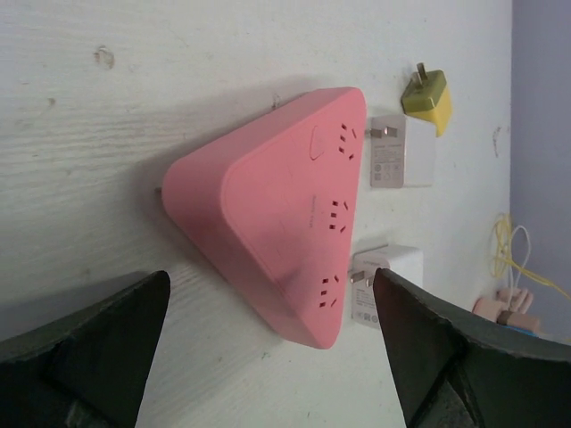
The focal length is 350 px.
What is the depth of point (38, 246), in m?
0.119
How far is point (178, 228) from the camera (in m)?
0.157
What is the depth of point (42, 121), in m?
0.117
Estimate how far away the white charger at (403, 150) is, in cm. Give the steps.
Real size: about 5.2 cm
Edge pixels: (403, 114), (403, 186)
Size in pixels = 186 - 114 = 72 px
Depth = focal length * real size / size in pixels = 350 * 5.2 / 72 = 25.3 cm
